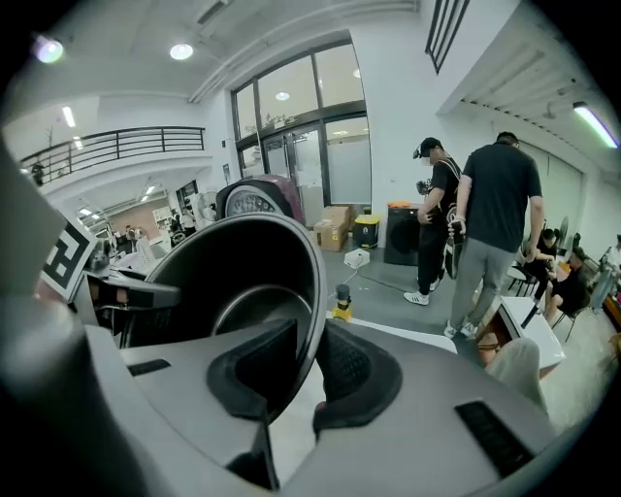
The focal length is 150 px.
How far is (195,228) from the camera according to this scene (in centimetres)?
373.6

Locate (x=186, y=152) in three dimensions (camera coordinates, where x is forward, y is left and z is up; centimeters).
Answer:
(288.4, 328.1, 252.4)

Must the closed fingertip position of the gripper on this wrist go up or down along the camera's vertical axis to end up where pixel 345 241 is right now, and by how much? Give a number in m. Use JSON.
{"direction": "up", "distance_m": 0.147}

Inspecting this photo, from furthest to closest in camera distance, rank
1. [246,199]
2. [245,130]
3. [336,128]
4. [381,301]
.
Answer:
[245,130] → [336,128] → [381,301] → [246,199]

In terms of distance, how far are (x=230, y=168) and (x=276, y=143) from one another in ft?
4.674

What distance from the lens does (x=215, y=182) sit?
3.766 meters

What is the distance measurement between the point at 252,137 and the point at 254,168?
0.829 m

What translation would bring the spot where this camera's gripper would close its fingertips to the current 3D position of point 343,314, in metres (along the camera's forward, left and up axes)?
(0.242, -0.096, -0.121)

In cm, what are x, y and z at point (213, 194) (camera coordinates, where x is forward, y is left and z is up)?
(361.8, 266.4, 145.7)

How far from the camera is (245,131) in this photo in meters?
3.171

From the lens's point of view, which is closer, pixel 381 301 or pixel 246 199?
pixel 246 199

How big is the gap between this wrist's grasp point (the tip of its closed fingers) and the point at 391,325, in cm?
144.9

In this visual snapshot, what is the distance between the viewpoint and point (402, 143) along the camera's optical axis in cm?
185.6

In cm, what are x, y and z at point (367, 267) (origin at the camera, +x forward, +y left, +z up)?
(201.0, -85.2, -30.9)

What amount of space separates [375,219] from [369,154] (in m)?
1.266

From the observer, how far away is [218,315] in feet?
0.582

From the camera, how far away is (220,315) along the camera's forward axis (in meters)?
0.178

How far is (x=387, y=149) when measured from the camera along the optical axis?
2.017 metres

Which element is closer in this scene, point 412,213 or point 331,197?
point 412,213

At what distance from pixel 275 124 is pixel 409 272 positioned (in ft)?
13.137

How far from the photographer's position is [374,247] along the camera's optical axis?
99.54 inches

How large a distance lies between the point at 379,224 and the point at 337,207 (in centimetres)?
89.1

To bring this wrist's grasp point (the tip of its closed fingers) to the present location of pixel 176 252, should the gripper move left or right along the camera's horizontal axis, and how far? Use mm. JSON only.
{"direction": "left", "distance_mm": 172}

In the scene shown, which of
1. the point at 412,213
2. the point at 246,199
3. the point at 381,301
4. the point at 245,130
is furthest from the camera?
the point at 245,130

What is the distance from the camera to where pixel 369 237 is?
7.969ft

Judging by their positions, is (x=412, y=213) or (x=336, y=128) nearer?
(x=412, y=213)

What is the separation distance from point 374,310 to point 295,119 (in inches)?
147.12
